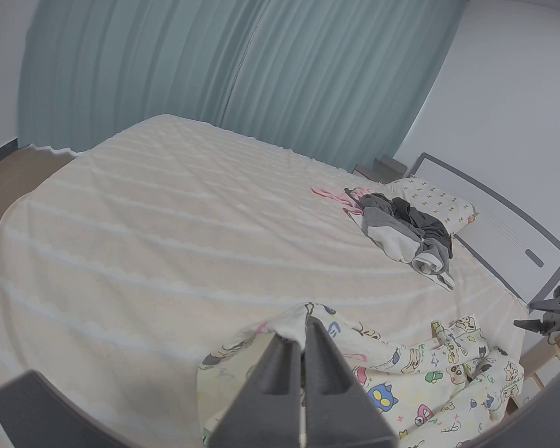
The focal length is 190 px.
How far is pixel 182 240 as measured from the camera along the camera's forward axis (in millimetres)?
291

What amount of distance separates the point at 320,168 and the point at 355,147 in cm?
81.4

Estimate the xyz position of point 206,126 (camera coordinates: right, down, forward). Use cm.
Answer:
(-40.4, -52.0, 95.5)

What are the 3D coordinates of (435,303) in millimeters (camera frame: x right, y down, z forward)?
(377, 202, 369)

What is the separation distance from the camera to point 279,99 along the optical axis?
1211 mm

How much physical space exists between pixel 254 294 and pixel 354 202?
0.596 metres

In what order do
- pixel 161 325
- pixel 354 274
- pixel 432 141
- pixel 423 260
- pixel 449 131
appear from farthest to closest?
pixel 432 141
pixel 449 131
pixel 423 260
pixel 354 274
pixel 161 325

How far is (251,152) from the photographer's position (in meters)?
0.826

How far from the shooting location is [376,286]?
1.193ft

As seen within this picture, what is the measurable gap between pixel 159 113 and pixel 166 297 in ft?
4.459

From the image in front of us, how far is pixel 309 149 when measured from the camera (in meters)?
1.506

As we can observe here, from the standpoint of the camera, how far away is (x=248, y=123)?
1.259 m

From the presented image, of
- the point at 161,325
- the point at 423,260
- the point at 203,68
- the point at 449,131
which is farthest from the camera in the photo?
the point at 449,131

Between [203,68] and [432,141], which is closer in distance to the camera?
[203,68]

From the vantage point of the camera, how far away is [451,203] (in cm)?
106.9

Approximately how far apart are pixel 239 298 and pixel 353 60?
65.76 inches

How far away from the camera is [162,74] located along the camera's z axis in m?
0.927

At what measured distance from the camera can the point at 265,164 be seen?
750 millimetres

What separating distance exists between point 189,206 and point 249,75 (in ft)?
3.778

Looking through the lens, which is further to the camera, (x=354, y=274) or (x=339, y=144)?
(x=339, y=144)

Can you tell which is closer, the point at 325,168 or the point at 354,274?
the point at 354,274

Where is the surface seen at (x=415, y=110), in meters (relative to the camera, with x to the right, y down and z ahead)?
(1.332, -1.144, 1.469)

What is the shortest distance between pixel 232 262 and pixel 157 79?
136.1 cm
